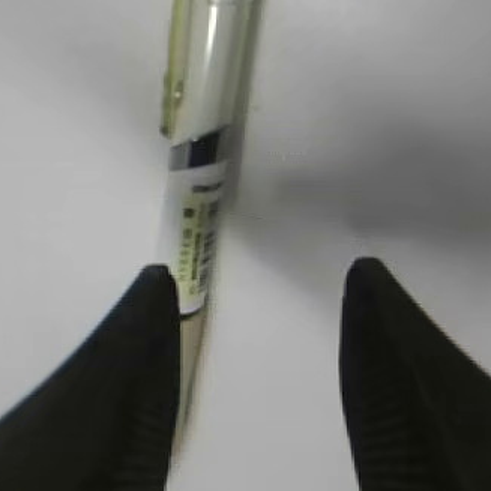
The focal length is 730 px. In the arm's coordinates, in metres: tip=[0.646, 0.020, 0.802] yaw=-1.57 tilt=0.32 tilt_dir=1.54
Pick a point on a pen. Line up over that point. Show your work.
Pen: at (209, 114)
Going straight down, the gripper lands at: (298, 244)
Offset right in the image ≈ -0.016 m
Offset up in the image ≈ 0.026 m
Image right, in the arm's axes = (cos(yaw), sin(yaw)) = (cos(-1.57), sin(-1.57)) = (0.001, -1.000)
Image up, in the arm's axes = (-sin(yaw), cos(yaw)) = (1.000, 0.001)
Move = offset right × image right + offset up × image up = -0.016 × (0.001, -1.000) + 0.026 × (1.000, 0.001) = (0.026, 0.016) m
New position = tip + move = (0.646, 0.020) + (0.026, 0.016) = (0.672, 0.036) m
Length of the move = √(0.026² + 0.016²) = 0.031 m
Lined up before moving (within 0.02 m)? 0.031 ≥ 0.02, so no
